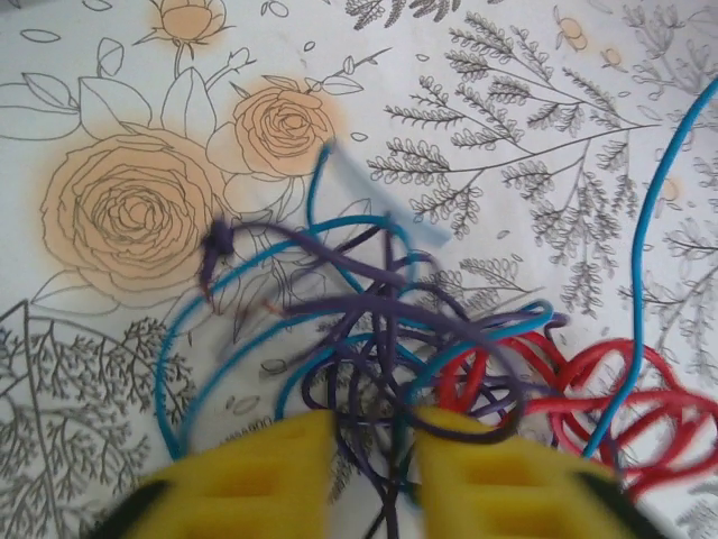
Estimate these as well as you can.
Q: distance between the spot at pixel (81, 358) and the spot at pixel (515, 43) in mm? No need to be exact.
159 millimeters
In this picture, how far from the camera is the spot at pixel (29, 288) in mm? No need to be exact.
89 millimeters
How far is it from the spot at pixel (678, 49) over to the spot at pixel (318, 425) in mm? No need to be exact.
209 millimeters
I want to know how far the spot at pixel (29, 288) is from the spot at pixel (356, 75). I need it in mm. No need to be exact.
97 millimeters
